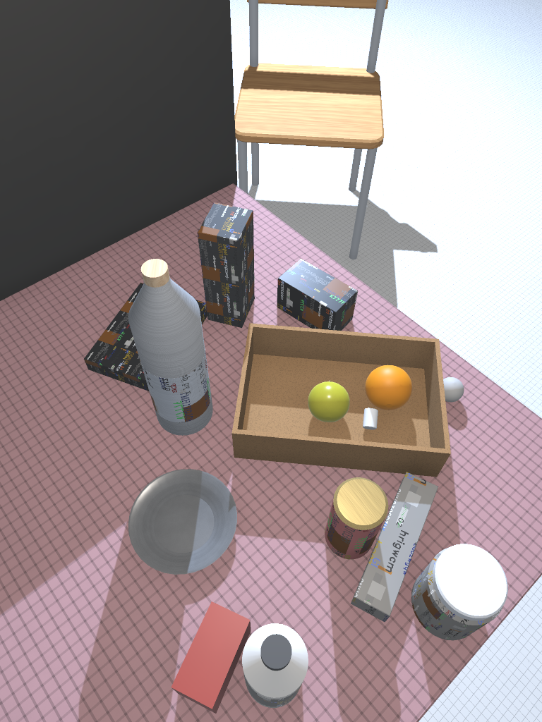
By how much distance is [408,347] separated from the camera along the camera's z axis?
35.01 inches

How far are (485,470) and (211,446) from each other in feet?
1.34

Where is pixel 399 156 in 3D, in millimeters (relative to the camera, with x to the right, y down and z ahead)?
(535, -852, 2321)

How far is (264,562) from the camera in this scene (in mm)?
744

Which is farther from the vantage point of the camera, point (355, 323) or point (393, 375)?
point (355, 323)

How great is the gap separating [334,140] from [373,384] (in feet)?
3.27

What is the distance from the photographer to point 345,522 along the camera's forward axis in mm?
655

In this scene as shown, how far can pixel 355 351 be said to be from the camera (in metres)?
0.91

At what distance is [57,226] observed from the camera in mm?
993

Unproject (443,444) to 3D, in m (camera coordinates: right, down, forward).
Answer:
(0.239, 0.116, 0.774)

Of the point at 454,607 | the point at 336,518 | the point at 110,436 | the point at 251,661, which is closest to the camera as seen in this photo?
the point at 251,661

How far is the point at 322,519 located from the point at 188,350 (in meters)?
0.30

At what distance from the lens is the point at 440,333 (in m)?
1.76

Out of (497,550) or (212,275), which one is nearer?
(497,550)

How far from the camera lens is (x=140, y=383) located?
35.01 inches

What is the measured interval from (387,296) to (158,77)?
1.11 metres

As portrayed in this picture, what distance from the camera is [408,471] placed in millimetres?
813

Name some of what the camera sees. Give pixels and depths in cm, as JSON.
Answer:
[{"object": "block", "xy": [212, 657], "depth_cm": 62.0}, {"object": "box", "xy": [394, 548], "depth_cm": 72.1}]
